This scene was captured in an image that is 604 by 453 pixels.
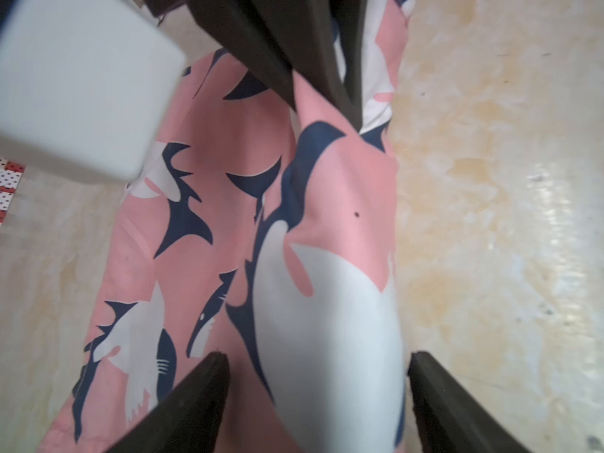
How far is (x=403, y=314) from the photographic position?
134 mm

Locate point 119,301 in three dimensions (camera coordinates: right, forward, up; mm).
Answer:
(-154, 223, -59)

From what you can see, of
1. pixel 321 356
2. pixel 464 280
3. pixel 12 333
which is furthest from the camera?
pixel 12 333

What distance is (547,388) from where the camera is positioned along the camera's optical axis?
10.5 cm

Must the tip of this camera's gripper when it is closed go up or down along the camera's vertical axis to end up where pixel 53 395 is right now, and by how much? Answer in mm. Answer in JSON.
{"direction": "down", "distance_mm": 81}

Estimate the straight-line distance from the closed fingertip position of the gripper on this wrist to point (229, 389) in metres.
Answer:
0.032

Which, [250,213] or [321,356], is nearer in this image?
[321,356]

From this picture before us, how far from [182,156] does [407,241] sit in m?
0.199

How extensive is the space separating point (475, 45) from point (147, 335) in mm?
305

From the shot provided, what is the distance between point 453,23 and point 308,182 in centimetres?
18.2

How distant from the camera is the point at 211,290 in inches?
7.36

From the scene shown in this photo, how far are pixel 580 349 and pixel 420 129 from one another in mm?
130

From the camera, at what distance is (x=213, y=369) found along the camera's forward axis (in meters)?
0.089

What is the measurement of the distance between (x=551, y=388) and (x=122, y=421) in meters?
0.257

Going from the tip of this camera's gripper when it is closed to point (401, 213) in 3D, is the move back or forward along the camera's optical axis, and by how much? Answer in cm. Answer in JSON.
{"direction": "forward", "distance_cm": 5.4}

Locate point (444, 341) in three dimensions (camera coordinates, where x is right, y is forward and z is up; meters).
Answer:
(0.071, 0.124, -0.054)

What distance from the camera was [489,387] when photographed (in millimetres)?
112

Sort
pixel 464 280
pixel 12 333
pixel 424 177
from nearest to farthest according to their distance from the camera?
1. pixel 464 280
2. pixel 424 177
3. pixel 12 333

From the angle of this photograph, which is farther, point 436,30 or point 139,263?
point 139,263

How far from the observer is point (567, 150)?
0.415 ft

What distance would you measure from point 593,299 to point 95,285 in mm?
345

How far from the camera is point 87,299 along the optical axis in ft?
0.784

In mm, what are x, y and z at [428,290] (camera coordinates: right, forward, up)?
(68, 133, -32)

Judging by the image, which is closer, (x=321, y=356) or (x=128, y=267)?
(x=321, y=356)

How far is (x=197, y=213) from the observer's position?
0.208 m

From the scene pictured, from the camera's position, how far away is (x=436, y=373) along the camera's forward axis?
7.8 centimetres

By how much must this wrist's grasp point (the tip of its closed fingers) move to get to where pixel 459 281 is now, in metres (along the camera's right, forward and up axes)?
(0.078, 0.033, 0.023)
